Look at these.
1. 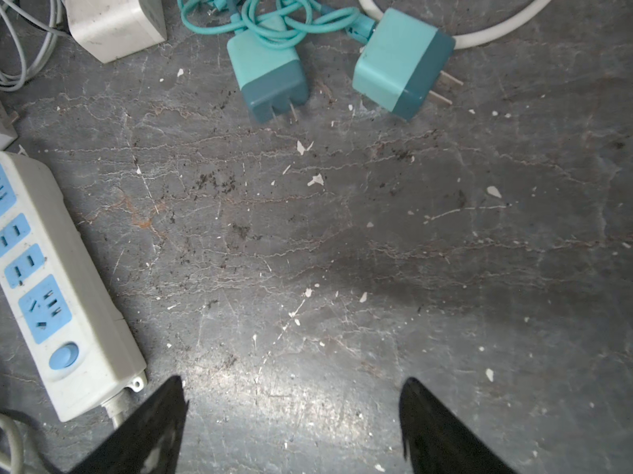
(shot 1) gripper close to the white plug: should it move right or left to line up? left
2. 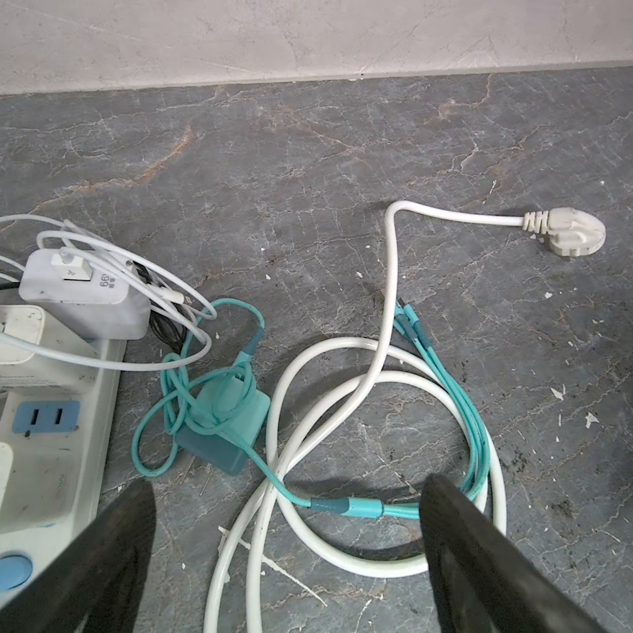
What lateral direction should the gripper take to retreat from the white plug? left
